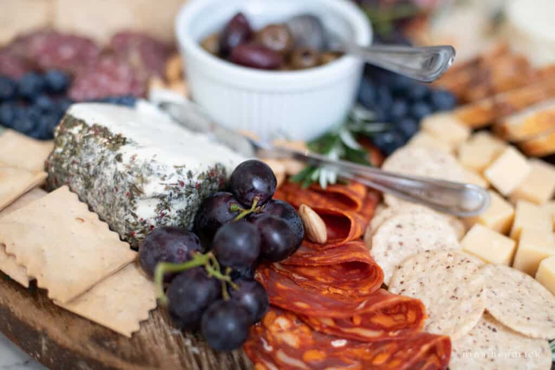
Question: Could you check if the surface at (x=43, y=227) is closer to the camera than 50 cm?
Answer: yes

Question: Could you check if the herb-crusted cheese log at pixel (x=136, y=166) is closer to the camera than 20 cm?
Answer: no

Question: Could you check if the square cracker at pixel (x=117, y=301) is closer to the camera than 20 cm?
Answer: no

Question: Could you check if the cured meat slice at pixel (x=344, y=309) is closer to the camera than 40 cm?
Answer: yes

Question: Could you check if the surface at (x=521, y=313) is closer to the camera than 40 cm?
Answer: yes

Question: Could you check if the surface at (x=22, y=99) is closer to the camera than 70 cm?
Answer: yes

